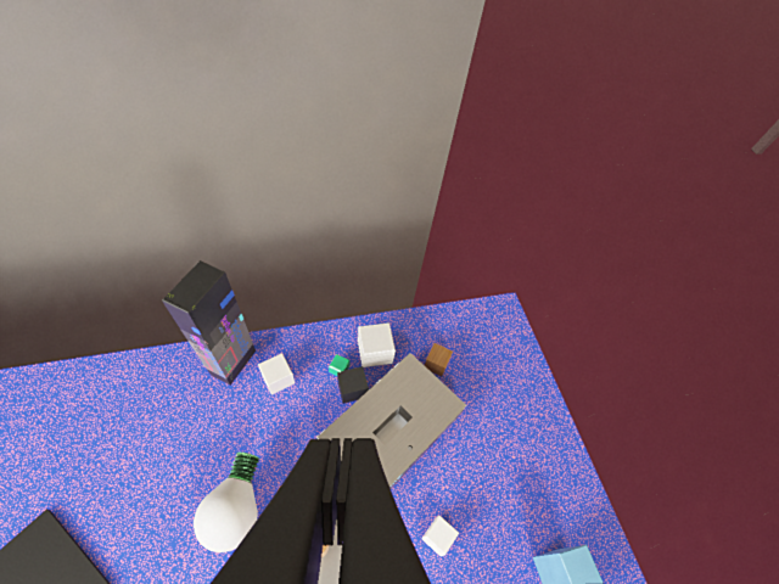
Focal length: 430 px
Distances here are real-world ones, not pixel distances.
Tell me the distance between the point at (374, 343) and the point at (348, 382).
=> 5.6 centimeters
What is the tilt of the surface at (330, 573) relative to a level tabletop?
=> 0 degrees
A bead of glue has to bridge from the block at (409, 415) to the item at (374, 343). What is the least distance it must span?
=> 1.4 centimeters
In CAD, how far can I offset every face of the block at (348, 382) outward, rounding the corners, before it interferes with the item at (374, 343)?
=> 1.2 centimeters
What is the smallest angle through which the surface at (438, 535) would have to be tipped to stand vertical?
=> 89 degrees
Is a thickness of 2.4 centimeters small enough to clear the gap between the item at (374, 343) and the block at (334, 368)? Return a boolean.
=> false
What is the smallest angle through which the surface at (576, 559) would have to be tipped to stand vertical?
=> 90 degrees
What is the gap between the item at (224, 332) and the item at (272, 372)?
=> 2.4 centimeters
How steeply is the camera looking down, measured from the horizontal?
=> 56 degrees
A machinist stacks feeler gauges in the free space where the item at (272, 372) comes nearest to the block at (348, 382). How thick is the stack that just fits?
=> 5.2 centimeters
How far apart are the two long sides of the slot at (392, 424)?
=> 1.9 centimeters
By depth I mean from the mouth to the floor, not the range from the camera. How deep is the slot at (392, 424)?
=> 2.7 centimeters
